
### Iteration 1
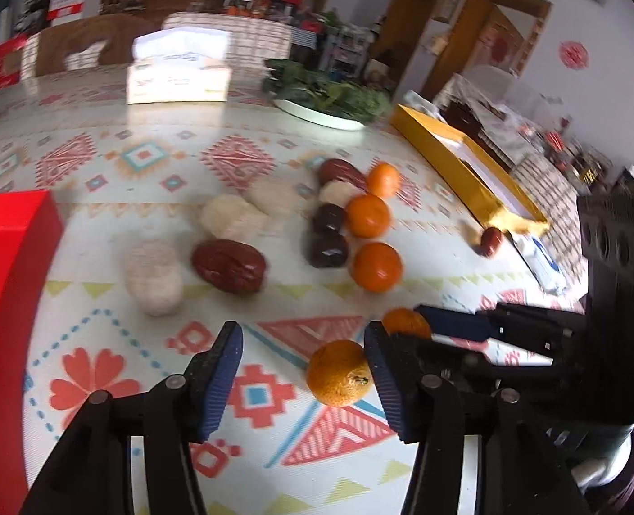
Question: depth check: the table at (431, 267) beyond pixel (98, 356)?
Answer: yes

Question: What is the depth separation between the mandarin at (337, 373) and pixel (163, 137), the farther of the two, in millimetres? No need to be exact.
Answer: 121 millimeters


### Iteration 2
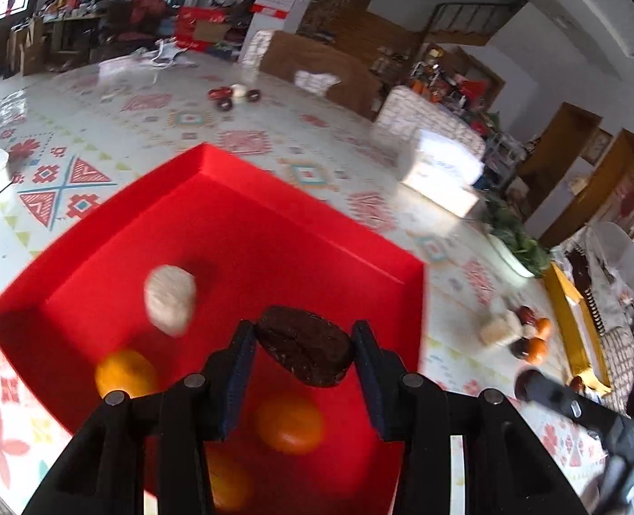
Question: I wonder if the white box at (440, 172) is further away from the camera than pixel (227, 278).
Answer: yes


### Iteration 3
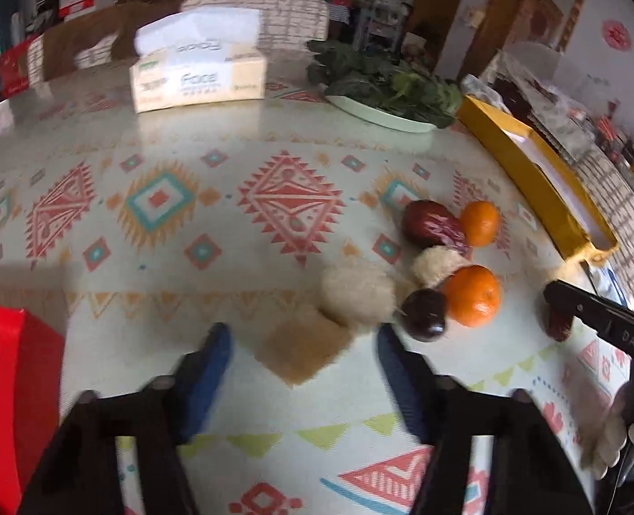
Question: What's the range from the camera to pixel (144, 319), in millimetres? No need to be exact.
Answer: 117 millimeters

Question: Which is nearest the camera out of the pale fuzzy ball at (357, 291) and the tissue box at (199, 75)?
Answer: the pale fuzzy ball

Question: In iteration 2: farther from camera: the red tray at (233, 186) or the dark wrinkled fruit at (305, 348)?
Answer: the red tray


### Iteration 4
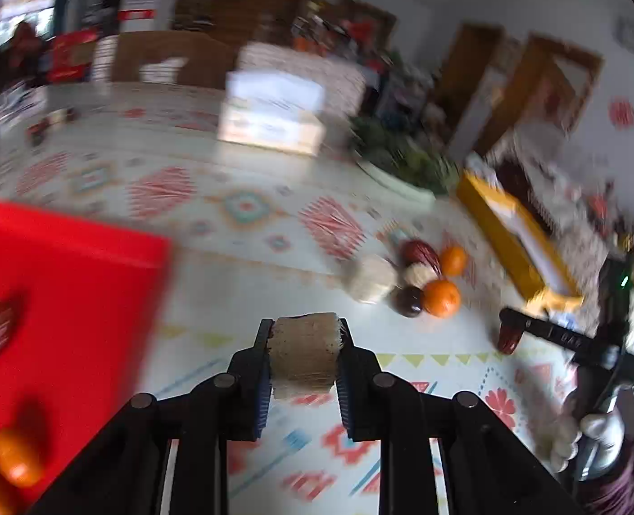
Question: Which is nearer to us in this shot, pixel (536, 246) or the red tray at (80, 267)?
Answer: the red tray at (80, 267)


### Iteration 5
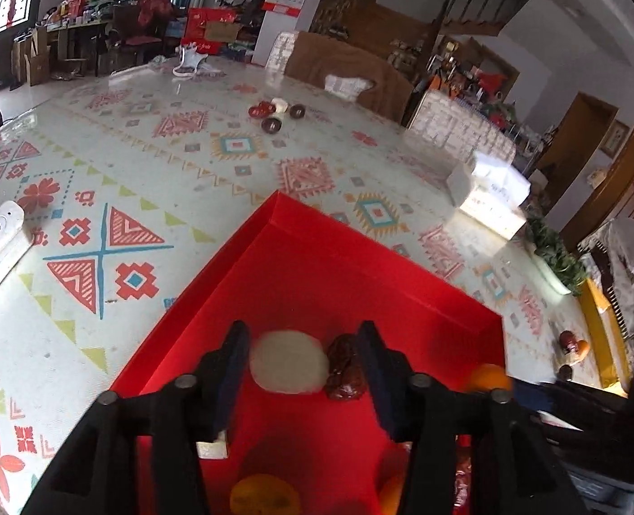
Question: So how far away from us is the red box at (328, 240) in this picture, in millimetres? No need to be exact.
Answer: 223 millimeters

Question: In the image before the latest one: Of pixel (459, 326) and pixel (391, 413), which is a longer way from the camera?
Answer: pixel (459, 326)

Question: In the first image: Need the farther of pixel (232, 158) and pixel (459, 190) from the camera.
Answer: pixel (459, 190)

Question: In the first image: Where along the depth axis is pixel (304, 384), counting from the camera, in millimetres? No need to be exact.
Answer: 133 millimeters

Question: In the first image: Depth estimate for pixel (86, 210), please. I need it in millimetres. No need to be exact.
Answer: 149 millimeters

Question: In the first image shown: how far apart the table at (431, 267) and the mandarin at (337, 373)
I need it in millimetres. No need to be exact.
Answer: 157 millimeters

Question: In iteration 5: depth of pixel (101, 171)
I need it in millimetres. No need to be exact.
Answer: 205 millimeters

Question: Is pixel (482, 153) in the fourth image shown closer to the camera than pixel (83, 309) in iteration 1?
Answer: no

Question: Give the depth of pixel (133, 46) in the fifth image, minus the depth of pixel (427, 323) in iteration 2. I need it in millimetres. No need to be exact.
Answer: 1493 millimeters

